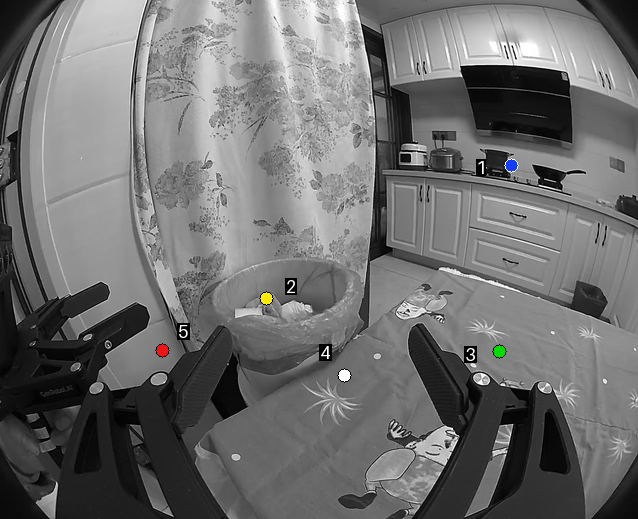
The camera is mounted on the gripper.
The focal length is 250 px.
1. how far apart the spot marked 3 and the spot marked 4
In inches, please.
9.6 inches
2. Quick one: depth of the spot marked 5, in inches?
17.5 inches
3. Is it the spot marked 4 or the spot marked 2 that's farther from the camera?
the spot marked 2
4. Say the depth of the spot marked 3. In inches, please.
11.3 inches
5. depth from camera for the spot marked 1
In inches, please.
57.9 inches
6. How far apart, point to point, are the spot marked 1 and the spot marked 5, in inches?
95.7 inches
